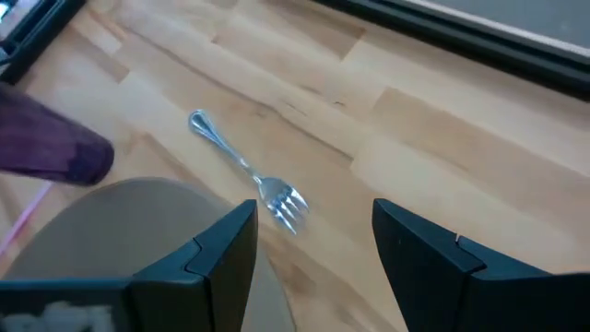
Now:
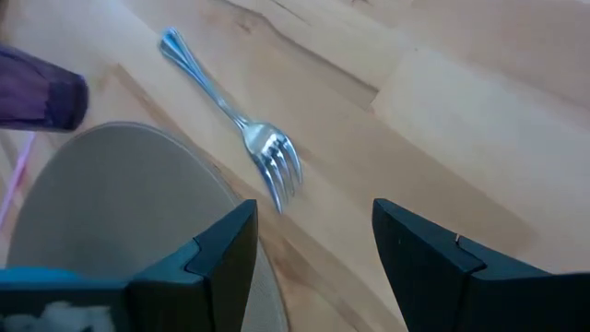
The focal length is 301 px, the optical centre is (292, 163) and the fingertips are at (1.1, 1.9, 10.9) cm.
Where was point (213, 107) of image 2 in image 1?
[233, 166]
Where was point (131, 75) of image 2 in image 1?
[159, 142]
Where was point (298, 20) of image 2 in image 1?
[299, 113]
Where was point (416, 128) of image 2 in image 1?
[380, 183]
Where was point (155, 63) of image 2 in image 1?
[182, 134]
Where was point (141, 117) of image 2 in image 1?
[166, 174]
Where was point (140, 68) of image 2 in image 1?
[168, 137]
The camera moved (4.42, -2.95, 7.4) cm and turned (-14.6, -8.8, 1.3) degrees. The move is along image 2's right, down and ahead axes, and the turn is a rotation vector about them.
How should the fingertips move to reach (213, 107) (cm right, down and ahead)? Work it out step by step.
Same point in image 1: (233, 166)
Lens distortion: small
Without the rotation = (233, 166) rotated by (14.6, 8.8, -1.3) degrees = (278, 89)
Shift in x = 278 - 213 = 65 px
Pixels from centre = 278 - 292 = -14 px
Depth = (focal length × move right - pixels from centre × move ahead) / shift = (301 × 4.42 - (-14) × 7.4) / 65 = (1330.42 - (-103.6)) / 65 = 1434.02 / 65 = 22.1 cm
Right of the camera = (x - centre x) × depth / focal length = (213 - 292) × 22.1 / 301 = -5.8 cm
Down from the camera = (y - centre y) × depth / focal length = (107 - 163) × 22.1 / 301 = -4.1 cm
From the fingertips = (right, down, depth) - fingertips = (-5.8, -4.1, 22.1) - (1.1, 1.9, 10.9) = (-6.9, -6.0, 11.2) cm
Between the fingers? no
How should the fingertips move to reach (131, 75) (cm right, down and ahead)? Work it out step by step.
Same point in image 1: (159, 142)
Lens distortion: small
Without the rotation = (159, 142) rotated by (14.6, 8.8, -1.3) degrees = (205, 68)
Shift in x = 205 - 131 = 74 px
Pixels from centre = 205 - 292 = -87 px
Depth = (focal length × move right - pixels from centre × move ahead) / shift = (301 × 4.42 - (-87) × 7.4) / 74 = (1330.42 - (-643.8)) / 74 = 1974.22 / 74 = 26.7 cm
Right of the camera ≈ -14.5 cm
Down from the camera ≈ -7.9 cm
From the fingertips = (right, down, depth) - fingertips = (-14.5, -7.9, 26.7) - (1.1, 1.9, 10.9) = (-15.6, -9.8, 15.8) cm
Between the fingers? no
